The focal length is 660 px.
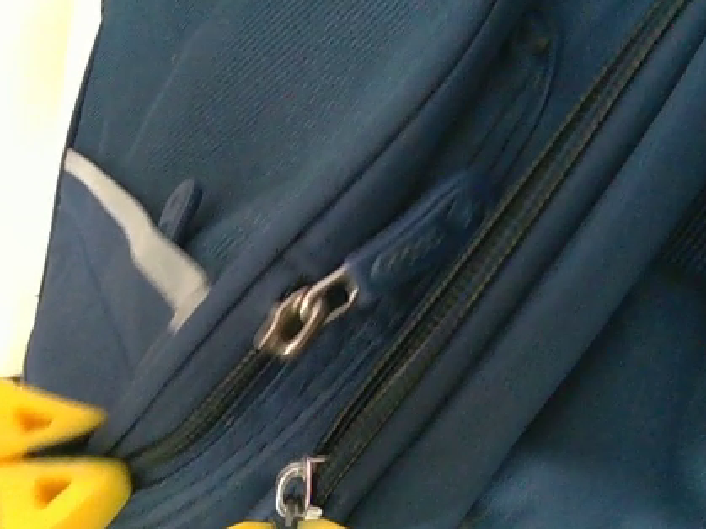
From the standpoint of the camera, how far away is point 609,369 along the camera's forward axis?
5.09 inches

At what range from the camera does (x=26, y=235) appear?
0.655 meters

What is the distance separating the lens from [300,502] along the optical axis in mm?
110

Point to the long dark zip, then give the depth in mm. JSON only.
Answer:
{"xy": [536, 187], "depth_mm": 119}

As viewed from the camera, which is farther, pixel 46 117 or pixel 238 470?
pixel 46 117

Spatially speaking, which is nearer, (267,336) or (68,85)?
(267,336)

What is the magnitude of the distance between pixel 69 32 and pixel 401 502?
64.5 cm

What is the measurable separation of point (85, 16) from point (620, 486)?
1.820 feet

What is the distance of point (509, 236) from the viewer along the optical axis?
0.118 metres

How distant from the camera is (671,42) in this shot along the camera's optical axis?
11.8 cm

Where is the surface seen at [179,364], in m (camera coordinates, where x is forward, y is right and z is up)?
(0.117, -0.031, -0.018)

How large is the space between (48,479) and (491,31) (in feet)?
0.364

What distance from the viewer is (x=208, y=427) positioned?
0.118 metres

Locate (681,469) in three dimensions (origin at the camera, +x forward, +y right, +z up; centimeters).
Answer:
(13.3, 6.4, -4.0)

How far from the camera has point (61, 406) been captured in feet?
0.394

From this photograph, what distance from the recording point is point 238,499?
119 millimetres

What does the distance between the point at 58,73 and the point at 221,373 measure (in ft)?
2.026
